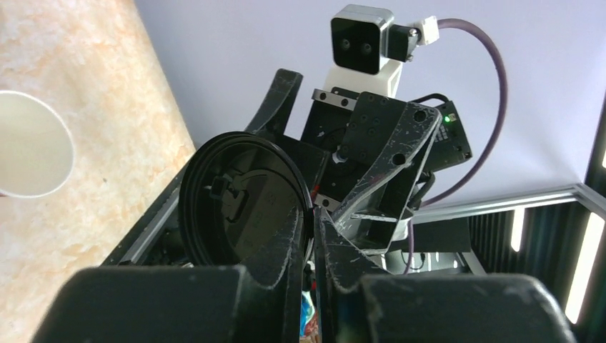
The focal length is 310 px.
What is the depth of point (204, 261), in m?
0.17
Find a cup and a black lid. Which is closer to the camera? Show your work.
Cup: pixel (36, 143), depth: about 29.3 cm
Black lid: pixel (243, 185), depth: about 17.6 cm
Comparison: 17.6 < 29.3
Closer to the camera: black lid
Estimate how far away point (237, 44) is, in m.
0.69
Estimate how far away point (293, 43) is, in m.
0.68
